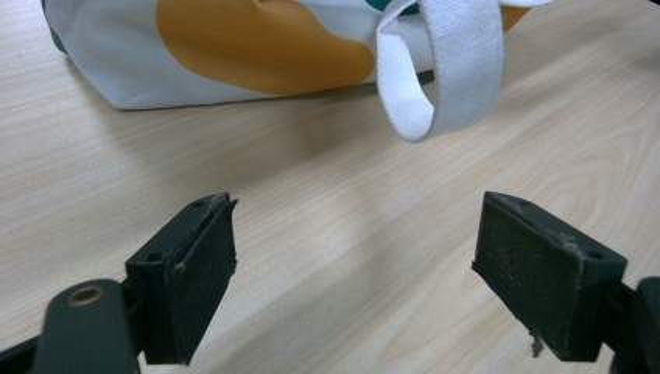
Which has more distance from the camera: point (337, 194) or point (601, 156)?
Seen from the camera, of point (601, 156) and point (337, 194) the further one is point (601, 156).
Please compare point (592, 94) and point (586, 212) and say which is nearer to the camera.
Between point (586, 212) and point (592, 94), the nearer to the camera turns out to be point (586, 212).
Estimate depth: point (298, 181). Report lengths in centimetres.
The distance from the camera to point (298, 181) is 16 cm.
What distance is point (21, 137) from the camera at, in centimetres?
In camera coordinates, point (21, 137) has a depth of 16 cm.
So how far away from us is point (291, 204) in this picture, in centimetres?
Point (291, 204) appears at a camera distance of 16 cm.
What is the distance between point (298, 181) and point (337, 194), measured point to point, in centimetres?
The vector from point (298, 181) to point (337, 194) has a length of 2 cm.
